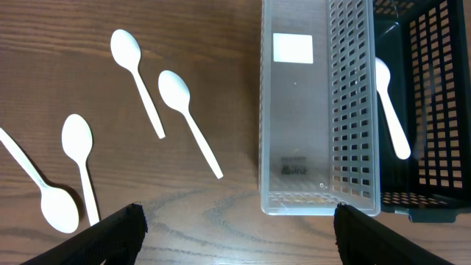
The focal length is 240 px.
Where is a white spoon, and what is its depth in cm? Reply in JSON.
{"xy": [172, 85], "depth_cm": 33.4}
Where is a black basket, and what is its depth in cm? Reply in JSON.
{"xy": [419, 25], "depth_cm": 34.2}
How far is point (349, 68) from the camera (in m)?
0.31
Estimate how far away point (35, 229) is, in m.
0.30
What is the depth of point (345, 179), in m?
0.31
